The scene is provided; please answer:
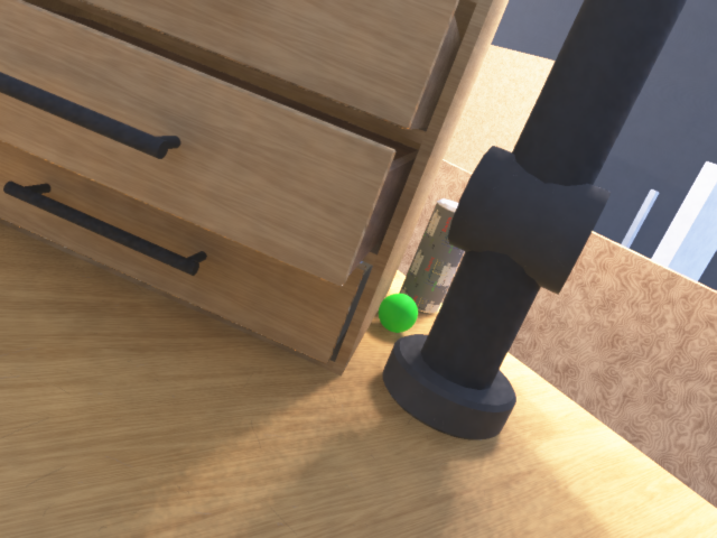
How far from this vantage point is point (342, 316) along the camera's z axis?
17.79 inches

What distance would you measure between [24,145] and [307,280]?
215 millimetres

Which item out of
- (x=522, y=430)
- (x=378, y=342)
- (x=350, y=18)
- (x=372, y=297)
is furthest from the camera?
(x=378, y=342)

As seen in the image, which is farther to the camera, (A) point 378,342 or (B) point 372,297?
(A) point 378,342

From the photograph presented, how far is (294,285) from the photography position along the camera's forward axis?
45.4 cm

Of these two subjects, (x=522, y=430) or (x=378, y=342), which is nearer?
(x=522, y=430)

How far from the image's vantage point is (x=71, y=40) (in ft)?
1.129

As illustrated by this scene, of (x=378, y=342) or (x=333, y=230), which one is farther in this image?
(x=378, y=342)

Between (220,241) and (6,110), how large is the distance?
0.168 metres

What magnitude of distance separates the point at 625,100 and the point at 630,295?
570 millimetres

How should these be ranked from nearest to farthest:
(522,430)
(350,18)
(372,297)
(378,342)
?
(350,18) → (372,297) → (522,430) → (378,342)

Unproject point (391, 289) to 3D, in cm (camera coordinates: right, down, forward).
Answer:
(4.3, 2.7, 72.8)

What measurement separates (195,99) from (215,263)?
0.528 ft

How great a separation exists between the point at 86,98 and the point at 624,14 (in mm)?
362

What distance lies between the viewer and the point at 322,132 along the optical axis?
0.326 metres

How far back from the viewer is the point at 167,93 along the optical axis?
340 millimetres

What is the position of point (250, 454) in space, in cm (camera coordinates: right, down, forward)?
(-6.7, 11.5, 34.9)

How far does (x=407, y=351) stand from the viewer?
1.592ft

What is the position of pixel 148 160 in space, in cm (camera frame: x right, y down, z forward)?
(-13.1, -6.7, 35.3)

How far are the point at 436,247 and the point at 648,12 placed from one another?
32.7 cm

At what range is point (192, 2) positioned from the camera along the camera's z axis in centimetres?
34.7

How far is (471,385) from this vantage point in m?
0.461

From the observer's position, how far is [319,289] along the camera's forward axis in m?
0.450
